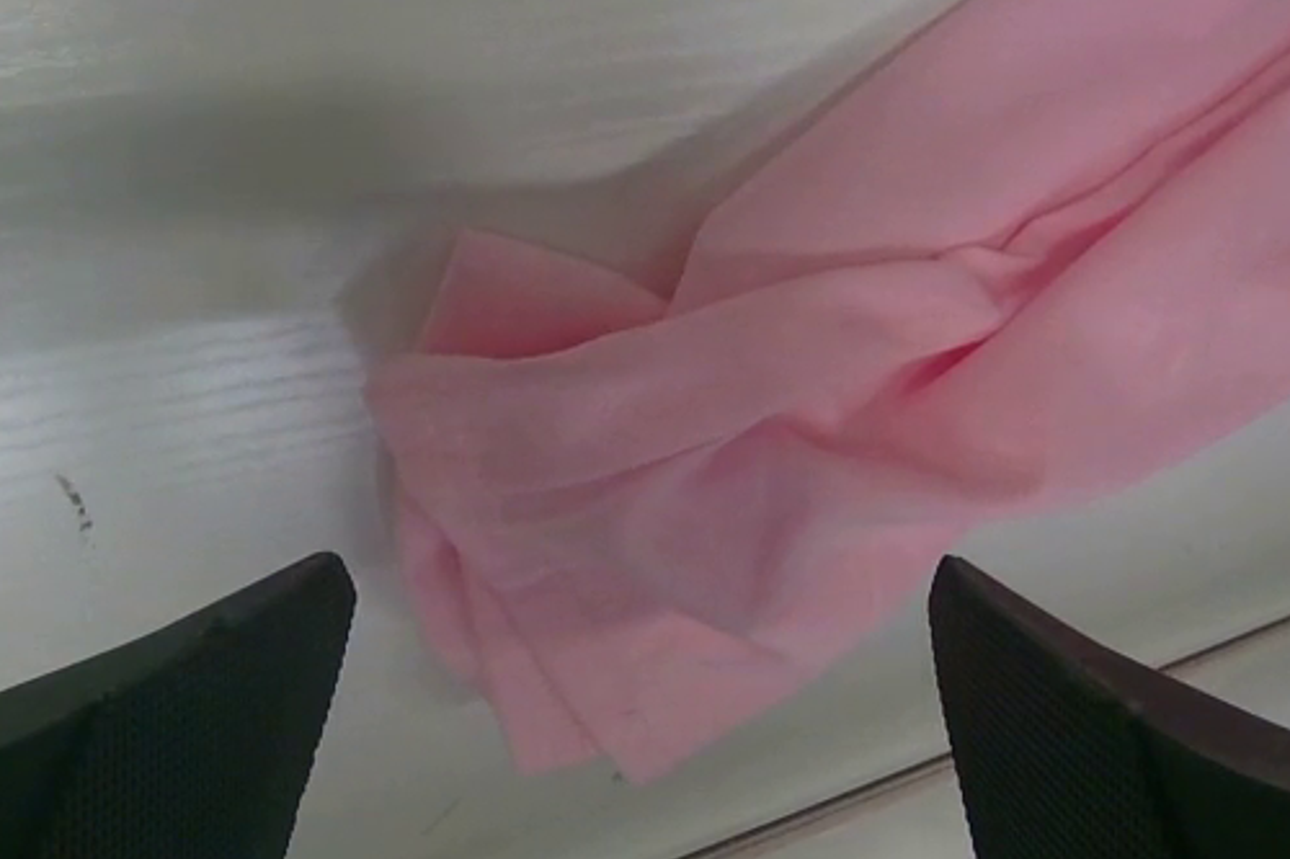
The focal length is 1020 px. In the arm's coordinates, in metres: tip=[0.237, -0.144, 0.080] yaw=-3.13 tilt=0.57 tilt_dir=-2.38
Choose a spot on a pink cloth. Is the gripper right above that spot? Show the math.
Pink cloth: pixel (1185, 163)
Going straight down, the gripper lands at: (546, 452)
Error right in the picture ≈ 0.159 m
Error up in the picture ≈ 0.035 m
Picture right, in the arm's axes = (cos(yaw), sin(yaw)) = (cos(-3.13), sin(-3.13)) = (-1.000, -0.012)
Picture up, in the arm's axes = (-sin(yaw), cos(yaw)) = (0.012, -1.000)
Move = error right × picture right + error up × picture up = 0.159 × (-1.000, -0.012) + 0.035 × (0.012, -1.000) = (-0.159, -0.037) m
Goal = tip + move = (0.237, -0.144) + (-0.159, -0.037) = (0.078, -0.181) m
Length of the move = √((-0.159)² + (-0.037)²) = 0.163 m
Lined up (within 0.02 m)? 0.163 ≥ 0.02, so no
